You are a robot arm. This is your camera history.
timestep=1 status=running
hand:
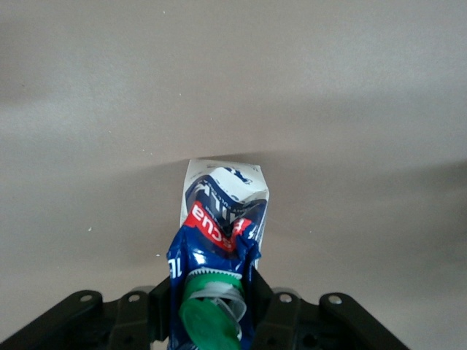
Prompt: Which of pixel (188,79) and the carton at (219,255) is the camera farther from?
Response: pixel (188,79)

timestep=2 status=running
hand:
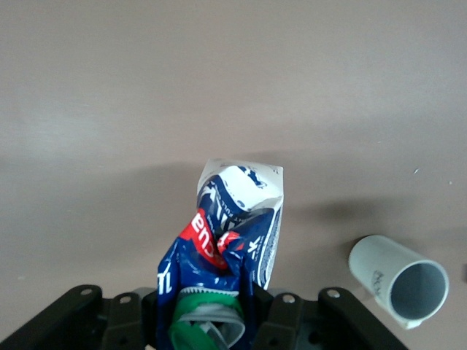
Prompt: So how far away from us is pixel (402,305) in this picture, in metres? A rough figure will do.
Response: ~0.38 m

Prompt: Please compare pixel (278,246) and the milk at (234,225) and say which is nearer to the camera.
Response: the milk at (234,225)

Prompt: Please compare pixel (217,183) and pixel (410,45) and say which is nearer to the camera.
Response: pixel (217,183)

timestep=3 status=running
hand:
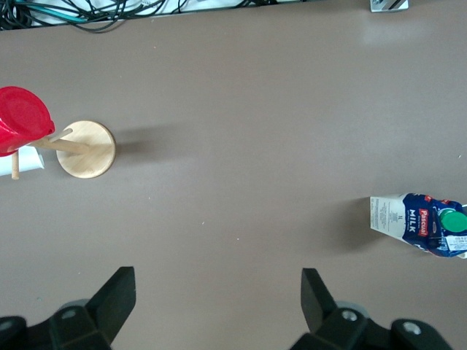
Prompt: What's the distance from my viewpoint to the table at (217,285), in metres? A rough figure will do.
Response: ~0.62 m

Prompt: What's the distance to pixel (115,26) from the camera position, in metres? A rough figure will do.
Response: ~0.61 m

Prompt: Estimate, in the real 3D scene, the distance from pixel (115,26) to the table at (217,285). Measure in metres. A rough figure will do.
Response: ~0.61 m

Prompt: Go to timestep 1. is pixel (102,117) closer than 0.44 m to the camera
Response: yes

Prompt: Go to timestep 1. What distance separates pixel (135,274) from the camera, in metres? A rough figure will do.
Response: ~0.34 m

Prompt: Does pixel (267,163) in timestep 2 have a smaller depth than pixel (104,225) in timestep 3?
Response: yes

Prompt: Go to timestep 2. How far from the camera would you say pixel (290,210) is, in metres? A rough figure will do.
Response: ~0.41 m

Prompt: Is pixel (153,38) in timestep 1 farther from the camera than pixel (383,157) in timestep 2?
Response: no

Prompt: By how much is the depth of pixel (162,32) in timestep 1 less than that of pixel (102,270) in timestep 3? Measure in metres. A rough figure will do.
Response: 0.34 m

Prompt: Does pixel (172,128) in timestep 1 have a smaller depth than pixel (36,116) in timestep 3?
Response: yes

